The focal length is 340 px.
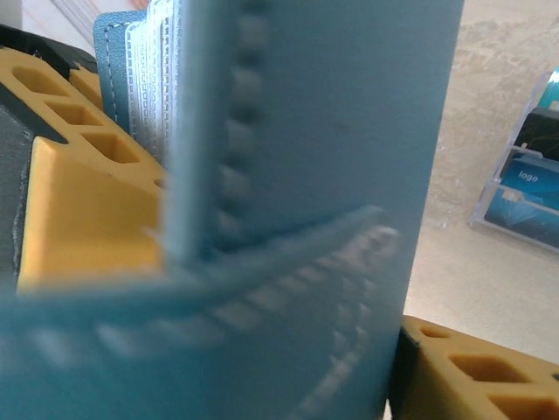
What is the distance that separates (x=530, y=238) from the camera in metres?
0.267

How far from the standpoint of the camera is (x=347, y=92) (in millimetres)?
53

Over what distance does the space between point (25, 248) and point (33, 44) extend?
0.224 feet

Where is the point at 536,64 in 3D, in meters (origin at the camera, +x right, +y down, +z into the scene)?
(0.263, -0.145, 0.346)

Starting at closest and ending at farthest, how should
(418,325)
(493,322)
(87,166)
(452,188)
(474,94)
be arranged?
(87,166)
(418,325)
(493,322)
(452,188)
(474,94)

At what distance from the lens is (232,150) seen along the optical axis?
4.7 cm

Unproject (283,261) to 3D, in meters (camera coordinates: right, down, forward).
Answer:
(0.001, 0.008, 0.054)

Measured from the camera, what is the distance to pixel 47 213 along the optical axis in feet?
0.208

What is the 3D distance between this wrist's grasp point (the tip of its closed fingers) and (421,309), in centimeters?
22.2

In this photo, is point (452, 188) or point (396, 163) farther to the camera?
point (452, 188)

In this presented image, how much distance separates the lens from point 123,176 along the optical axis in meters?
0.068

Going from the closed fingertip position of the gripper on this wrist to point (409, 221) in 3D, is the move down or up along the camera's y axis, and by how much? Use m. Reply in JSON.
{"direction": "up", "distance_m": 0.031}

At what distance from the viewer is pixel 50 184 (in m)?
0.062

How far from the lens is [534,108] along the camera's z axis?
261 millimetres

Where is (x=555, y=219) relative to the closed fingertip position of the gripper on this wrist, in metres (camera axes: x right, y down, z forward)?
(0.203, -0.026, 0.156)

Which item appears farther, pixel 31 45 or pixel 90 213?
pixel 31 45

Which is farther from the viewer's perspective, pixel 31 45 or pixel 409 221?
pixel 31 45

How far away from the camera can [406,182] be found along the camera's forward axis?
2.64 inches

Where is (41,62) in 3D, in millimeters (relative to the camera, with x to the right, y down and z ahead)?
(-58, -36, 84)

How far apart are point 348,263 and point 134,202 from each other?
43 mm

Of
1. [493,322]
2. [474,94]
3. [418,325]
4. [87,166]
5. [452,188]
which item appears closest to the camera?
[87,166]

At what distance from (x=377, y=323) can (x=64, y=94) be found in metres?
0.088

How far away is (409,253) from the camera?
72mm

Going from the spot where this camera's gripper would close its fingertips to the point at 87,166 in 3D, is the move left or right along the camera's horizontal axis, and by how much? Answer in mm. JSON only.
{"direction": "left", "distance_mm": 36}

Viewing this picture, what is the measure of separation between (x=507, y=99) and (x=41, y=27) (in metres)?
0.654

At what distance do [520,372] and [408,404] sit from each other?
2.4 centimetres

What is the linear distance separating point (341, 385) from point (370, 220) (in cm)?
3.4
